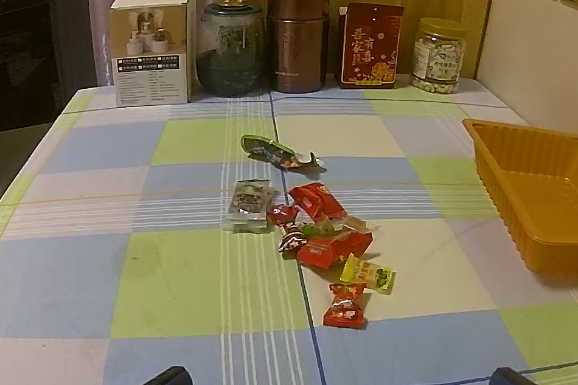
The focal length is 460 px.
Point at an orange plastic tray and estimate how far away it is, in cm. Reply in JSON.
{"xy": [571, 211], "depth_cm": 55.2}
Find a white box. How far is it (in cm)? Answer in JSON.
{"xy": [152, 28], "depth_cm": 61.7}
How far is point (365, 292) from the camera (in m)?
0.415
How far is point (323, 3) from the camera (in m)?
0.701
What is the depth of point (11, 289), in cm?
37.2
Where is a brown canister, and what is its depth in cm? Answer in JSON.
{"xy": [297, 8], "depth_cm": 68.5}
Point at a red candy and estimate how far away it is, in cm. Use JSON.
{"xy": [345, 311], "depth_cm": 38.2}
